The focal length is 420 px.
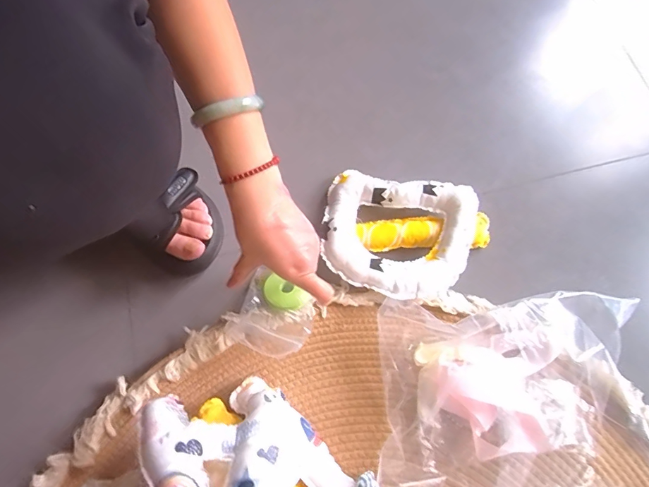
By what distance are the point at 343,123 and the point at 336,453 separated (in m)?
0.45

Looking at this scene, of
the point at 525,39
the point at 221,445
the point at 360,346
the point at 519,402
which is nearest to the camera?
the point at 221,445

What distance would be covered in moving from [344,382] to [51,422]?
1.128 ft

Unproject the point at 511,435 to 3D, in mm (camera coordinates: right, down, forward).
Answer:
(192, 197, 430)

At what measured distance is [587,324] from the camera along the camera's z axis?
0.46 metres

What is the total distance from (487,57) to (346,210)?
1.227ft

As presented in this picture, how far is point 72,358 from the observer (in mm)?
514

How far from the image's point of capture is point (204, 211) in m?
0.54

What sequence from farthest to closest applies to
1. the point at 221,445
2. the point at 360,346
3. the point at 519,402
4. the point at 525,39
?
the point at 525,39, the point at 360,346, the point at 519,402, the point at 221,445

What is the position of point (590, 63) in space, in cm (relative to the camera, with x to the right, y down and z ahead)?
(47.4, -32.1, 74.6)

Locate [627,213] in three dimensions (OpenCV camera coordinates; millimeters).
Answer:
(431, -43, 595)

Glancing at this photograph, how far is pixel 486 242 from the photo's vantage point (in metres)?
0.56

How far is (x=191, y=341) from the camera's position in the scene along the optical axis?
1.631ft

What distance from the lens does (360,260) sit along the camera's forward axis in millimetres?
509

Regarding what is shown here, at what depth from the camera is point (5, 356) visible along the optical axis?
1.737 ft

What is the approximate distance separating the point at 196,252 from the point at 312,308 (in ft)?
0.52

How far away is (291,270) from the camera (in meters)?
0.42

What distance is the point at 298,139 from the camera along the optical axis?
626mm

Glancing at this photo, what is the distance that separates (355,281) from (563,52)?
60.8cm

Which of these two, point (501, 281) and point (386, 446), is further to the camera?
point (501, 281)

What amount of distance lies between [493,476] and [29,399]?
1.787ft

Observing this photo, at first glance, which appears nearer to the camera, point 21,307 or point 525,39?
point 21,307
